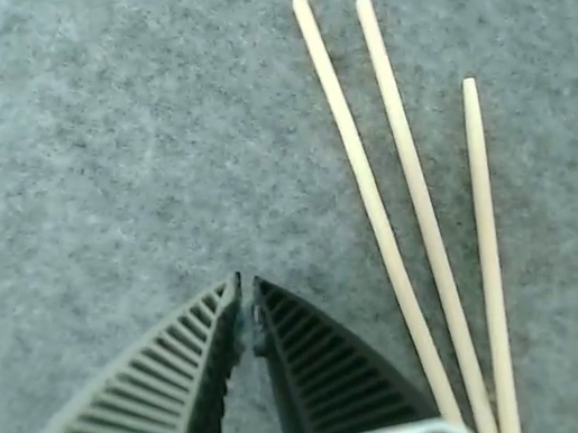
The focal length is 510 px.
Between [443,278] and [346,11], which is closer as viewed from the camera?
[443,278]

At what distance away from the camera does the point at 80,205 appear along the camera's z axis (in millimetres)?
156

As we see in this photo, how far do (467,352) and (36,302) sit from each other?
0.430ft

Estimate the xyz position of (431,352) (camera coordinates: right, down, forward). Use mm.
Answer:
(45, 43, 158)

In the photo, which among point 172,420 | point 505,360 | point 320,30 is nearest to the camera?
point 172,420

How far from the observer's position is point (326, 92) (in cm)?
17.5

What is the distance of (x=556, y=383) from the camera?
0.545 feet

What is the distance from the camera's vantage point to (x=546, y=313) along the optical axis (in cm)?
17.1

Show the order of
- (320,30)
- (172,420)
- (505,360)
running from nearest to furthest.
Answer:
1. (172,420)
2. (505,360)
3. (320,30)

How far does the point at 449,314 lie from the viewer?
6.43 inches

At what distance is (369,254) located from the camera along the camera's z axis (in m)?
0.167

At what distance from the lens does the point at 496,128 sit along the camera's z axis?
0.604ft

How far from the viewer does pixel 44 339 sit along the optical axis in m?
0.146

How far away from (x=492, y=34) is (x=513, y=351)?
117mm

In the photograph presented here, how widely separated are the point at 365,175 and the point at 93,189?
0.283 feet

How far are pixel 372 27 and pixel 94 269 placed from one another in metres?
0.125

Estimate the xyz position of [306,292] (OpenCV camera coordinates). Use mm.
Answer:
(6, 24, 161)

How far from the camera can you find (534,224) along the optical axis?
178mm

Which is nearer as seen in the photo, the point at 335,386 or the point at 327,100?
the point at 335,386

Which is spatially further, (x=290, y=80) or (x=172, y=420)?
(x=290, y=80)

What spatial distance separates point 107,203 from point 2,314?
0.042 meters

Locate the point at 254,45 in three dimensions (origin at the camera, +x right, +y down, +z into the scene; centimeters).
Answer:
(-1.2, -5.9, 17.7)

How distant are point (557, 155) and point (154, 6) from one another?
153 millimetres
